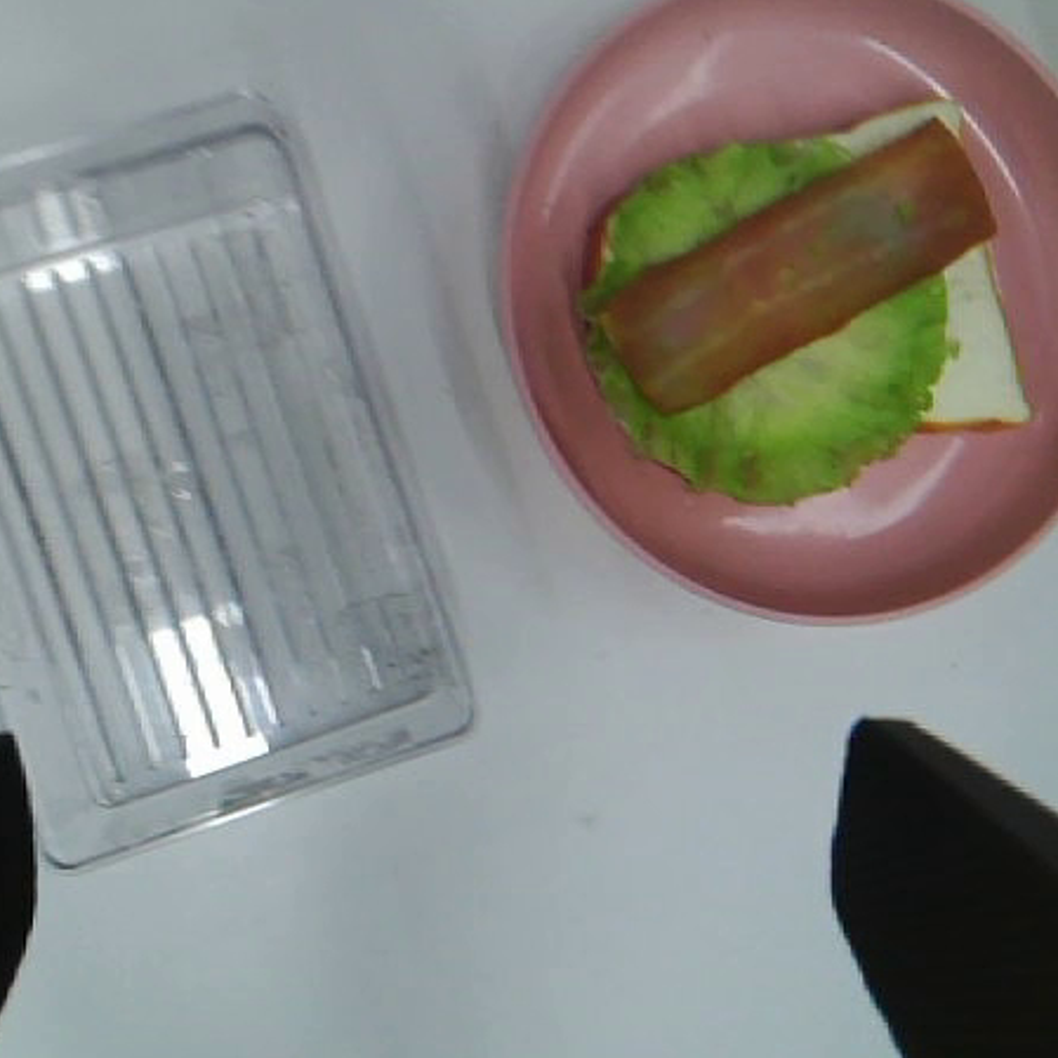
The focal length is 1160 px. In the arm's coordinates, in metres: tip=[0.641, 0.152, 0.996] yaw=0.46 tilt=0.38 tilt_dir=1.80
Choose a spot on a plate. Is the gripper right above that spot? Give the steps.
Plate: pixel (710, 69)
Spot straight below the gripper: (342, 602)
Gap right in the picture ~ 0.119 m
Gap up in the picture ~ 0.180 m
Picture right, in the arm's axes = (cos(yaw), sin(yaw)) = (cos(0.46), sin(0.46)) = (0.896, 0.444)
Picture up, in the arm's axes = (-sin(yaw), cos(yaw)) = (-0.444, 0.896)
Move = gap right * picture right + gap up * picture up = 0.119 * (0.896, 0.444) + 0.180 * (-0.444, 0.896) = (0.027, 0.214) m
Target = tip + move = (0.641, 0.152) + (0.027, 0.214) = (0.668, 0.366) m
Length of the move = sqrt(0.027**2 + 0.214**2) = 0.216 m
Lined up (within 0.02 m)? 0.216 >= 0.02, so no
